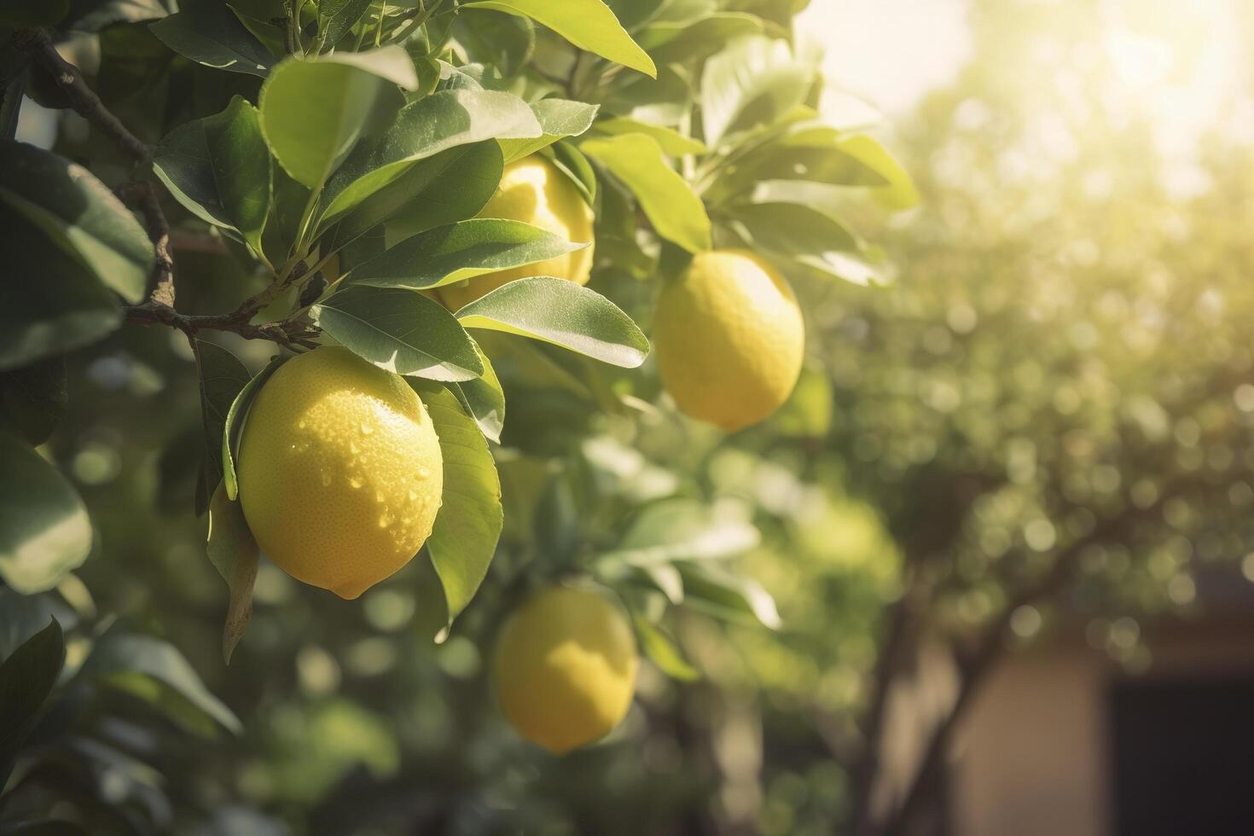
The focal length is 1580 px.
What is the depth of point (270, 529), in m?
0.502
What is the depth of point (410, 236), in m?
0.532
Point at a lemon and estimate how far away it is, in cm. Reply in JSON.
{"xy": [339, 472], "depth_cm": 50.0}
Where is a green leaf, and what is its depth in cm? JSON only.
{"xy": [463, 502], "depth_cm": 55.6}
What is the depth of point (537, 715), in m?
0.776
